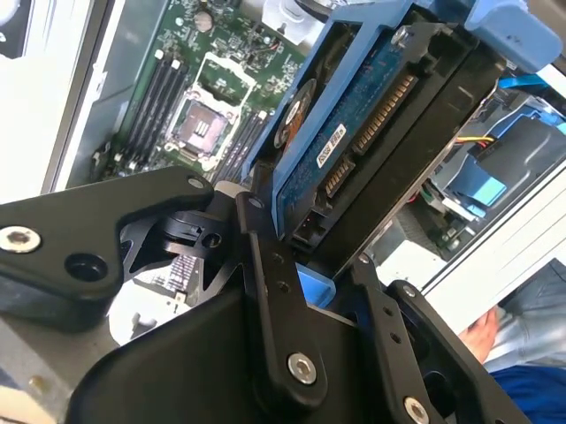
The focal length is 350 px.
Q1. what is distance of the spot at (x=525, y=242) to the camera
In centimetres, please. Answer in JSON.
A1. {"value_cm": 59.5}

Q2. Could you tell me how far apart the spot at (x=77, y=201) and the spot at (x=436, y=231) really are in centimetres? Answer in JSON.
A2. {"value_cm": 41.2}

Q3. Of the spot at (x=146, y=290) and the spot at (x=273, y=366), is the latter farther from the camera? Answer in JSON.
A3. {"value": false}

Q4. Along the viewing direction, how far away is the spot at (x=219, y=262) in centimetres? Answer in JSON.
A4. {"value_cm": 11.4}

Q5. Depth estimate for the spot at (x=93, y=14), please. In centimetres, please. Answer in JSON.
A5. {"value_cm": 27.4}

